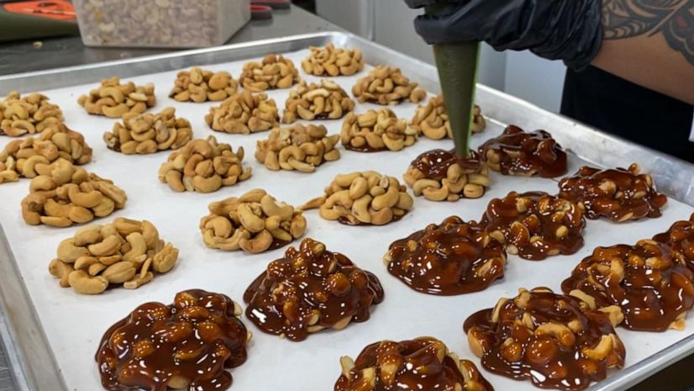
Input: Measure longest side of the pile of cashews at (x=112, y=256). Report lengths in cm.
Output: 7.5 centimetres
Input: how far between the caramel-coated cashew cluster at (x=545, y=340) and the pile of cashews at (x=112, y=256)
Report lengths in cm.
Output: 25.9 centimetres
